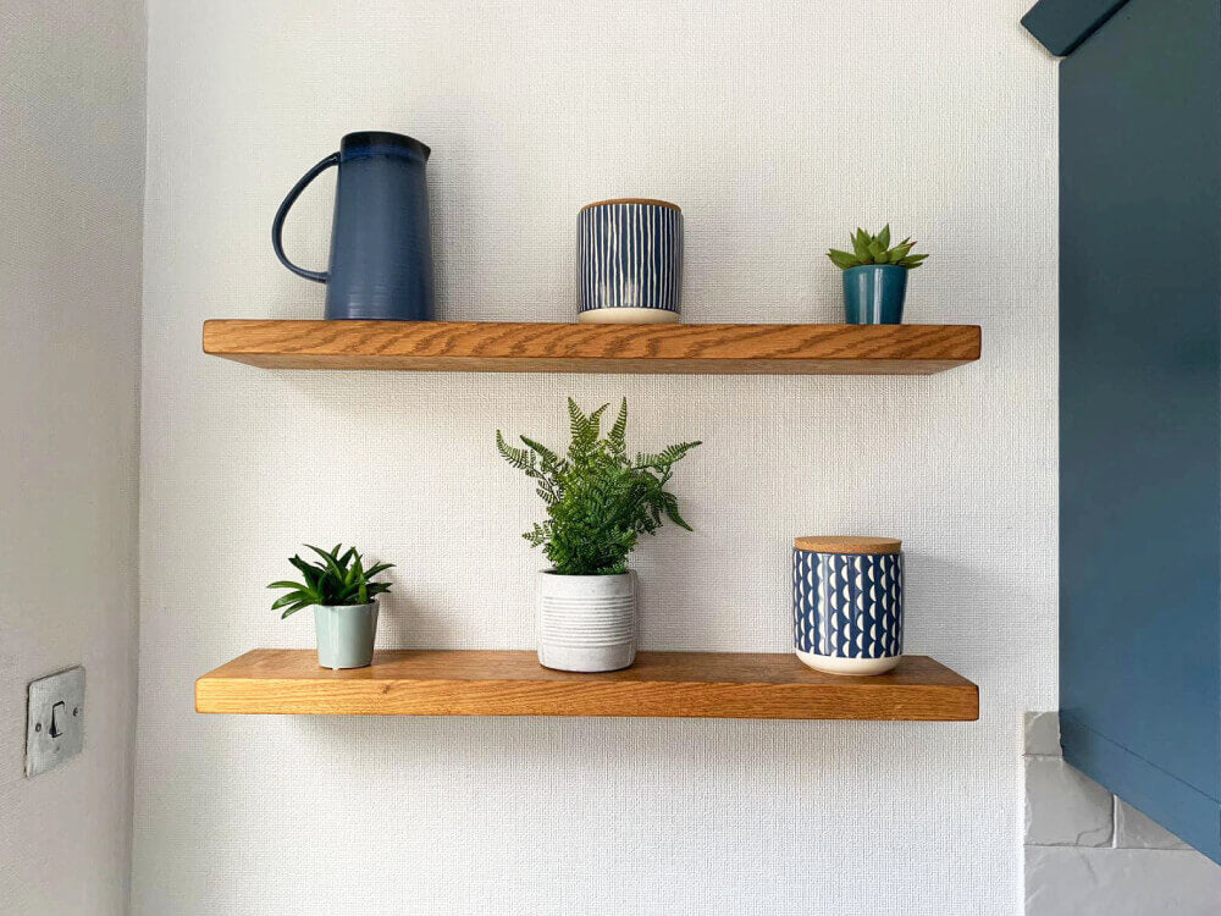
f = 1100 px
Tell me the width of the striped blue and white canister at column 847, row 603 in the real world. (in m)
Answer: around 0.105 m
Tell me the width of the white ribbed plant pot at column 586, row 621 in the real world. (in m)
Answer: around 0.098 m
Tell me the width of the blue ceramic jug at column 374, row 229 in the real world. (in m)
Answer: around 0.152 m
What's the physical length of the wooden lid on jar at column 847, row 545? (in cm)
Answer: around 10.4 cm
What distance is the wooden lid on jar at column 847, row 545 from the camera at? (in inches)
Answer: around 41.4 in
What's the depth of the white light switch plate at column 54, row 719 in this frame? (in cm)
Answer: around 101.4 cm
